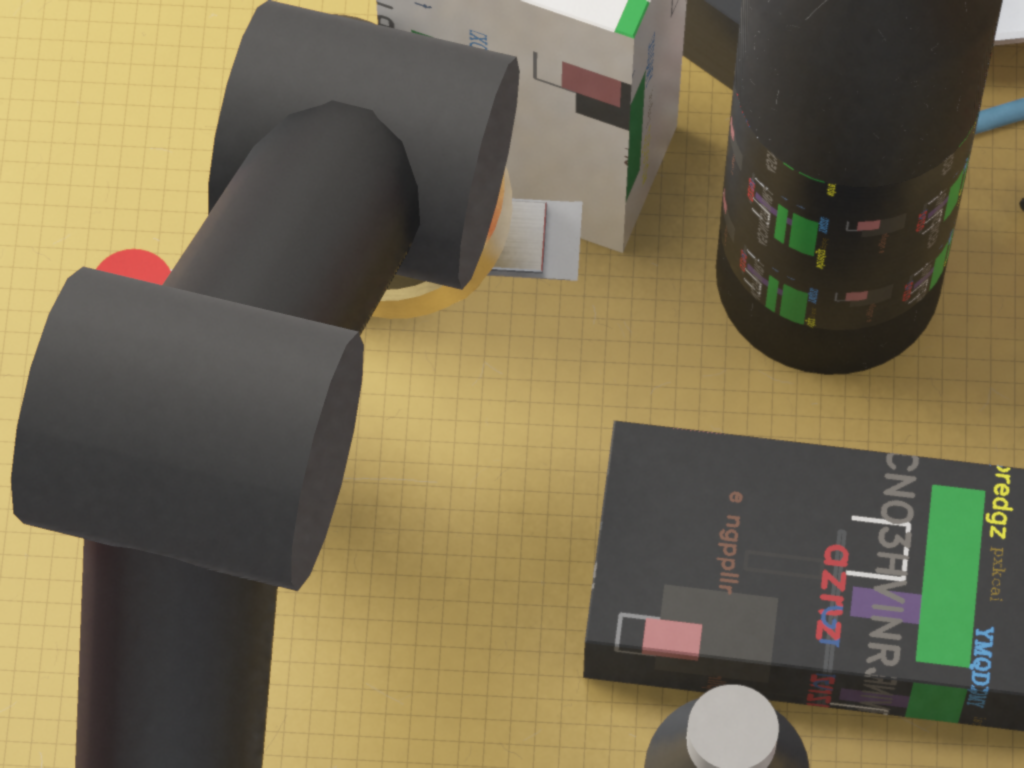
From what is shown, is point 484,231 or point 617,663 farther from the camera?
point 617,663

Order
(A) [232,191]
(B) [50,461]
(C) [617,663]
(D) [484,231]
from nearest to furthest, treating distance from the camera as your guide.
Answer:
1. (B) [50,461]
2. (A) [232,191]
3. (D) [484,231]
4. (C) [617,663]

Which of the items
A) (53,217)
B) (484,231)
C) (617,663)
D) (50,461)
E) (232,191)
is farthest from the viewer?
(53,217)

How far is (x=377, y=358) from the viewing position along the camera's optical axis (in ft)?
5.191

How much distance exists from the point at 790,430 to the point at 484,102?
42.3 cm

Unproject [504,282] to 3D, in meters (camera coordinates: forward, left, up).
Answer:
(1.596, 0.003, 0.039)

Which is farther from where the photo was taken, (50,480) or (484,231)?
(484,231)

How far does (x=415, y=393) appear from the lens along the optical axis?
157.6 centimetres

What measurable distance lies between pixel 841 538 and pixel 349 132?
0.406m

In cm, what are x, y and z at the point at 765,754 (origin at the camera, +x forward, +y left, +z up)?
(136.1, -8.4, -12.3)

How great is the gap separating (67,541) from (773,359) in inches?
10.96

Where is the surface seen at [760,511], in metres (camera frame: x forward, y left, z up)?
(1.514, -0.091, -0.047)

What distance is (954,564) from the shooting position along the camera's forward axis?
4.939 ft

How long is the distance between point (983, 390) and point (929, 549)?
94 mm

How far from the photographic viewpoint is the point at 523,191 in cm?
158.6

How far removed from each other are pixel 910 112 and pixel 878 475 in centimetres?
17.9

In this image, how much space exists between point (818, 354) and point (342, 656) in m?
0.214

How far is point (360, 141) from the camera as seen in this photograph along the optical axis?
3.807 ft

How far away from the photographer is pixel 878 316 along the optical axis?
1538mm

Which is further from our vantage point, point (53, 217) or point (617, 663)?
point (53, 217)

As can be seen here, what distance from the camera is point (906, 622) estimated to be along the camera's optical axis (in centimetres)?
149.6

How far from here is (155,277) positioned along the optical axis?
147.9 centimetres

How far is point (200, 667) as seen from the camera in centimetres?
110.8
